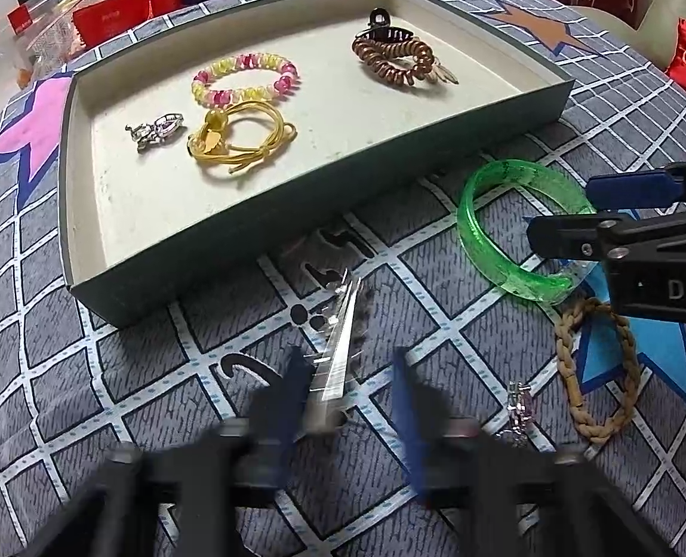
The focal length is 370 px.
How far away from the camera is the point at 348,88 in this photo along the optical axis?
0.209 m

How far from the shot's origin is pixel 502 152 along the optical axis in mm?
186

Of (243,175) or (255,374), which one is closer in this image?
(255,374)

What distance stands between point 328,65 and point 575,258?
0.200 metres

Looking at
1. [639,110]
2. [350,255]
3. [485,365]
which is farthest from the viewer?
[639,110]

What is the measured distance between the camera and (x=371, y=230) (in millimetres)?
159

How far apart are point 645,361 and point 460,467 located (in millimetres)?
124

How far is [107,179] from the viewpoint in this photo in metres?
0.178

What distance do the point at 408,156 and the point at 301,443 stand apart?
0.123m

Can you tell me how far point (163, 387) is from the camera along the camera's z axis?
0.125m

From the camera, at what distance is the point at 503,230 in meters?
0.162

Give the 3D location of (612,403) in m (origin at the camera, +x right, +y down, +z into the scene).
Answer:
(0.114, 0.054, 0.119)

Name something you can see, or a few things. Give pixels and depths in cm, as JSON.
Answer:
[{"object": "tray", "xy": [321, 190], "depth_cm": 14.0}, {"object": "silver hair clip", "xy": [339, 363], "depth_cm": 12.6}, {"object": "quilted bench", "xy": [136, 351], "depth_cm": 13.1}]

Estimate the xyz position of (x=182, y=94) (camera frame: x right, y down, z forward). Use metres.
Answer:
(-0.111, -0.126, 0.214)

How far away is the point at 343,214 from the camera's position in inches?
6.40

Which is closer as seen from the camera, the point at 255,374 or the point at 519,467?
the point at 519,467

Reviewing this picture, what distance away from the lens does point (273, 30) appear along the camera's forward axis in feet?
0.831

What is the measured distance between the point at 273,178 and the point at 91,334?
0.114 meters
